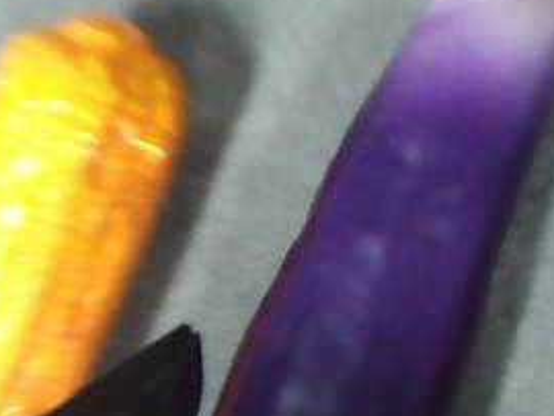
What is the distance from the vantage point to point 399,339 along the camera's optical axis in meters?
0.178

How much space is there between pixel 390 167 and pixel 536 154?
47mm

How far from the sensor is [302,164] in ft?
0.783

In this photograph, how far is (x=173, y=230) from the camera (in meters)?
0.256

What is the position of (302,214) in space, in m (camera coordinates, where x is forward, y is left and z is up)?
(0.240, -0.007, -0.002)

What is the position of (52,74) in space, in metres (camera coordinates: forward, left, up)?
(0.218, 0.050, 0.030)

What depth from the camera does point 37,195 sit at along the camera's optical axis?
0.725ft

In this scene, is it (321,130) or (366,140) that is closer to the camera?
(366,140)

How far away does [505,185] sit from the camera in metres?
0.190

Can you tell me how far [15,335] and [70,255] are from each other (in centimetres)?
2.3

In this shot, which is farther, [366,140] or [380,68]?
[380,68]

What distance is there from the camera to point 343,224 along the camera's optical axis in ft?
0.609

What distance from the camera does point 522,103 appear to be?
187 mm

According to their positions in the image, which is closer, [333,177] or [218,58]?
[333,177]

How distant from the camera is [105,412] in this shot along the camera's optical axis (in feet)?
0.331

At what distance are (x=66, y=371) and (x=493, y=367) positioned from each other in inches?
4.09

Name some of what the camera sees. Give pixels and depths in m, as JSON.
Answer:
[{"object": "eggplant", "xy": [403, 238], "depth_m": 0.181}]

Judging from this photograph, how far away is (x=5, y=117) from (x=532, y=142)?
0.119 meters
